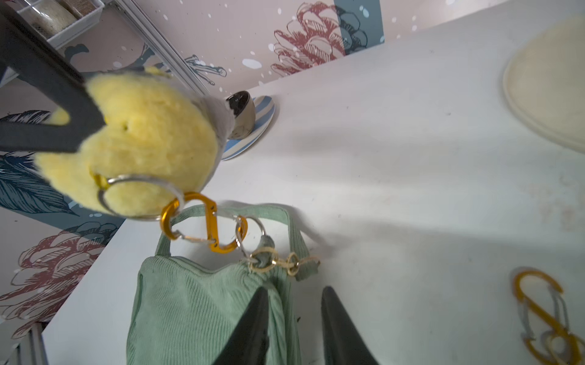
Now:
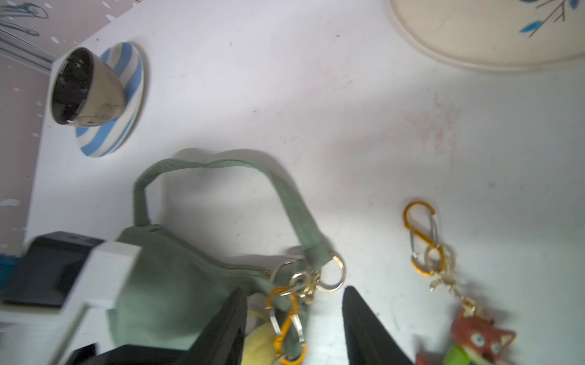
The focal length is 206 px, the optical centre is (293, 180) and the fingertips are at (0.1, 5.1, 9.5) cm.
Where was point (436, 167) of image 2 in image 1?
[563, 244]
